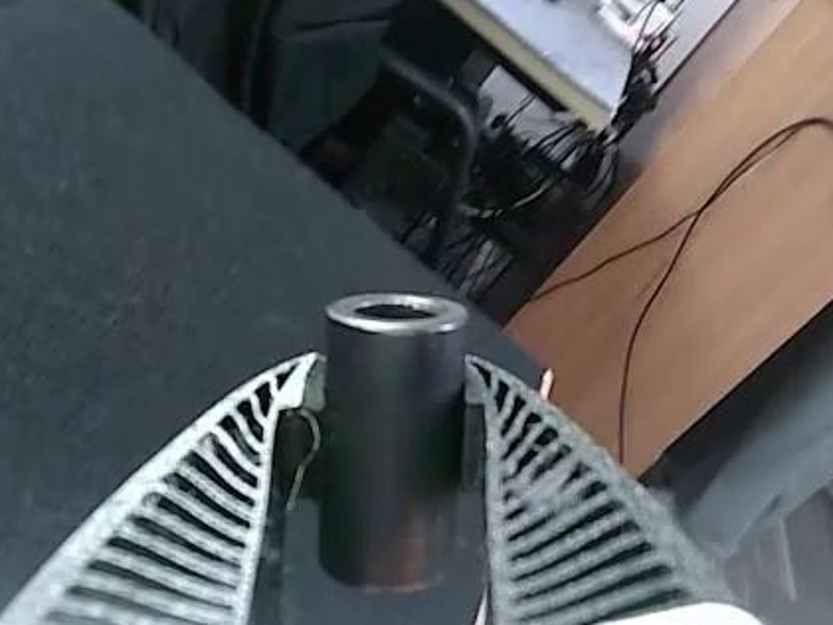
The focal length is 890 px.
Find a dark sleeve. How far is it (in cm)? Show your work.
Pixel: (386, 459)
Endpoints: (385, 588), (396, 294)
Apparent span = sqrt((396 - 385)**2 + (588 - 294)**2) = 294 px
Physical span ~ 4.1 cm
Distance = focal length * physical span / apparent span = 890 * 4.1 / 294 = 12.4 cm
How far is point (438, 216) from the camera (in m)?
0.927
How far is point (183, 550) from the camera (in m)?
0.092
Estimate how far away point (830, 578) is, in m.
1.568
